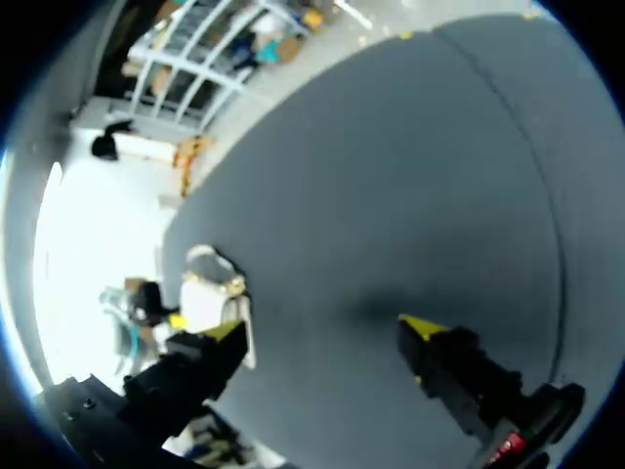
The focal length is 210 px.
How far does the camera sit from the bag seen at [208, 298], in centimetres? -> I'd estimate 30.0 centimetres.
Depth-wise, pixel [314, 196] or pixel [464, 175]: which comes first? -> Pixel [464, 175] is in front.
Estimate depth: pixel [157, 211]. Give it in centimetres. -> Roughly 189.7 centimetres.
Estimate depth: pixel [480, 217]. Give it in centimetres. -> Its depth is about 13.2 centimetres.
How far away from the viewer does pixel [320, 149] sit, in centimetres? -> About 23.8 centimetres from the camera.
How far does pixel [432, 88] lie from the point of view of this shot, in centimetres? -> Roughly 15.2 centimetres.
